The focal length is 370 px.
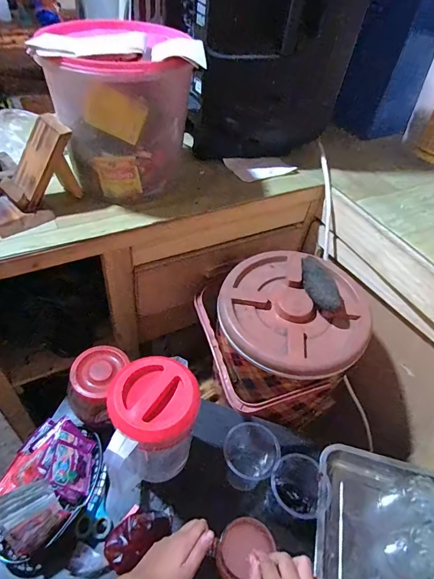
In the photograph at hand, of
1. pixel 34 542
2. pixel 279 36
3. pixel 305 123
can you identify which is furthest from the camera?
pixel 305 123

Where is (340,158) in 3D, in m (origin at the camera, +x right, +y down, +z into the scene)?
(0.277, -0.294, 0.852)

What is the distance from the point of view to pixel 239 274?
71.7 centimetres

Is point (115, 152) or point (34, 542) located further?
point (115, 152)

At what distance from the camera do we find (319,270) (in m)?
0.67

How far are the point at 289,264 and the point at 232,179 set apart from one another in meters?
0.22

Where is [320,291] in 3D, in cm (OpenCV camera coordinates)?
(17.8, 0.5, 64.6)

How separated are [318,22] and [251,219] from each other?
0.35 m

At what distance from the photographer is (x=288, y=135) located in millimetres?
799

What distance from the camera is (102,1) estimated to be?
1161 mm

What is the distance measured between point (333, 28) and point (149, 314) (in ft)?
2.11

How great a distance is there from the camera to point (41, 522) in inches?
20.23

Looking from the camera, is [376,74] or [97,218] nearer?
[97,218]

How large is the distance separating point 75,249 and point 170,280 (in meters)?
0.22

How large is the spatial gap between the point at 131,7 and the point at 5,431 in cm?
140.9

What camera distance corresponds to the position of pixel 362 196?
2.600ft

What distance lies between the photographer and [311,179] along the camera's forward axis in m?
0.81

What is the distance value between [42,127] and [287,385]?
23.44 inches

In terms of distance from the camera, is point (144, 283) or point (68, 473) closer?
point (68, 473)

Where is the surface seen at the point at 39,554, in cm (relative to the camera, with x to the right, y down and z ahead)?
(-27.6, 41.3, 53.9)

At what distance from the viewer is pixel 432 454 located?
74.8 centimetres

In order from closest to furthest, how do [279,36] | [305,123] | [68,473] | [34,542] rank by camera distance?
[34,542] < [68,473] < [279,36] < [305,123]

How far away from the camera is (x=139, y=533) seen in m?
0.54
